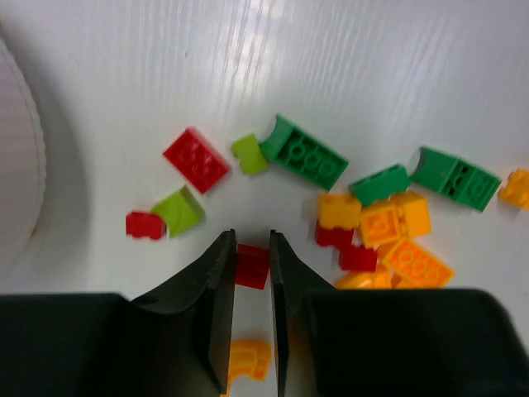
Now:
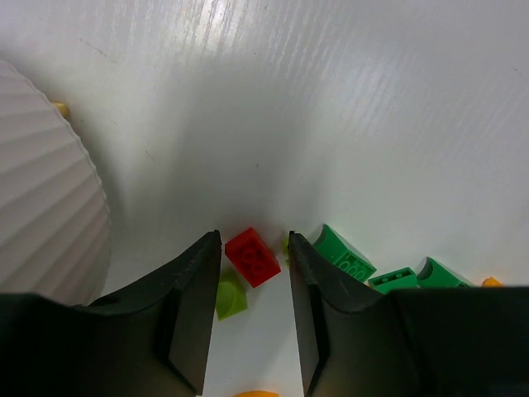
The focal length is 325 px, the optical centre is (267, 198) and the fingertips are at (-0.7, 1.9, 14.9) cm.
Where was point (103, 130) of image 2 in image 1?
[29, 34]
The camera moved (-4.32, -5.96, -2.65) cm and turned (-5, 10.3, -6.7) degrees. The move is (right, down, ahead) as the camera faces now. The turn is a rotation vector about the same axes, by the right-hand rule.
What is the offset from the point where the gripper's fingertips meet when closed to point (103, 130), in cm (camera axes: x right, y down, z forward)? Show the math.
In image 1: (29, 34)
Lens distortion: small
Without the rotation = (29, 34) rotated by (5, -10.3, 6.7) degrees = (-66, -74)
Disparity in y = -74 - 130 = -204 px
Pixels from centre = -74 - 198 = -272 px
Depth = (focal length * move down - pixels from centre * move ahead) / disparity = (325 * (-5.96) - (-272) * (-2.65)) / (-204) = (-1937 - 720.8) / (-204) = -2657.8 / (-204) = 13.0 cm
Right of the camera = (x - centre x) * depth / focal length = (103 - 267) * 13.0 / 325 = -6.6 cm
Down from the camera = (y - centre y) * depth / focal length = (130 - 198) * 13.0 / 325 = -2.7 cm
Offset = (right, down, depth) - fingertips = (-6.6, -2.7, 13.0) - (-0.7, 1.9, 14.9) = (-5.9, -4.6, -1.9) cm
If I closed now, would that point be between the fingertips? no
